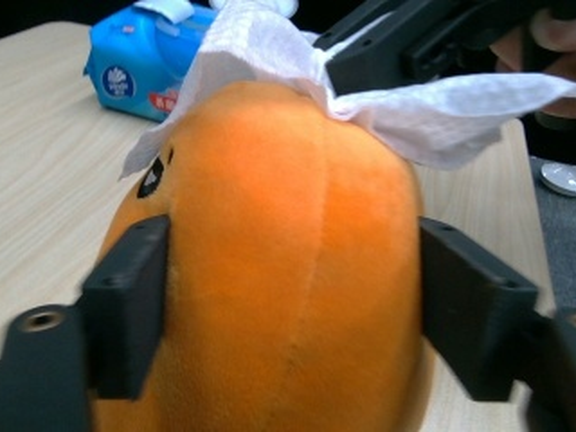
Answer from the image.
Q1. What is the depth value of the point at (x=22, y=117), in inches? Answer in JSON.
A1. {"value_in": 12.7}

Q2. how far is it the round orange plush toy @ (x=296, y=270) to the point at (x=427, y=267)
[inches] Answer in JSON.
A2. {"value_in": 1.2}

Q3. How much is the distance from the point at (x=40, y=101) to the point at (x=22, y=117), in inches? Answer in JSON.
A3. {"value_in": 1.3}

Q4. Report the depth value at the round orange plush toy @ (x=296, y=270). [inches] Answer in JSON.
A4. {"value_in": 2.9}

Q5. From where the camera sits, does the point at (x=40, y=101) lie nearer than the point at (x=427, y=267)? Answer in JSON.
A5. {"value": false}

